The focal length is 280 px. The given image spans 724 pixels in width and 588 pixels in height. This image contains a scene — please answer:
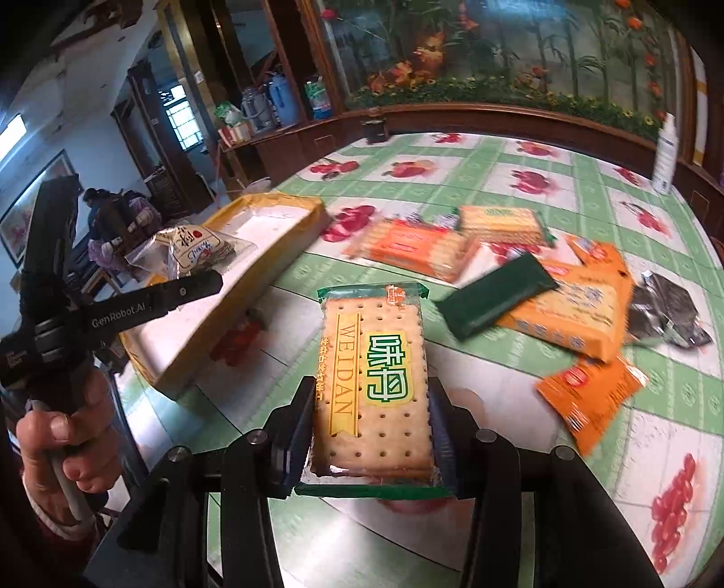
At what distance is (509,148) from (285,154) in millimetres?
1396

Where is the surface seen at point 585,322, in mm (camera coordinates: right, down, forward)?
(143, 16, 136)

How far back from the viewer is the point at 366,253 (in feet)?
0.903

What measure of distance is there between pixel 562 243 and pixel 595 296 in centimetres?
11.9

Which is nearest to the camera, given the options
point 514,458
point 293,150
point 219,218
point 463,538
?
point 514,458

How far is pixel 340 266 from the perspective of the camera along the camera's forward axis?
28.8cm

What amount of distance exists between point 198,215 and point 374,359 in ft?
12.928

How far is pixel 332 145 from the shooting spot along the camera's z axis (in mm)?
1419

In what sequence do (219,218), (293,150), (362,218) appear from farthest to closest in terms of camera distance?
(293,150), (219,218), (362,218)

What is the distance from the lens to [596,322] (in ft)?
0.426

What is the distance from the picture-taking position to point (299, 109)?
1.371 metres

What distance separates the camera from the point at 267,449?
2.64 inches

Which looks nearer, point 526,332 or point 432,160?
point 526,332

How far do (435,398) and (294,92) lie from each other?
69.23 inches

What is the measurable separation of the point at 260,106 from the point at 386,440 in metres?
1.879

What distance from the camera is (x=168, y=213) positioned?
3.518 m

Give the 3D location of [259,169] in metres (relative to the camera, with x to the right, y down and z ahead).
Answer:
(-0.825, -1.012, 1.978)

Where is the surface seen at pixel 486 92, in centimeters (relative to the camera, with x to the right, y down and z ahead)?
(53.9, -91.1, 90.7)

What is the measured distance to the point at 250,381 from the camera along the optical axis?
0.212m

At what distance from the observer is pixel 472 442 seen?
0.222 ft

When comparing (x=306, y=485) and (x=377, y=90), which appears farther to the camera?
(x=377, y=90)

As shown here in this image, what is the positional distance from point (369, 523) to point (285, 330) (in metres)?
0.173
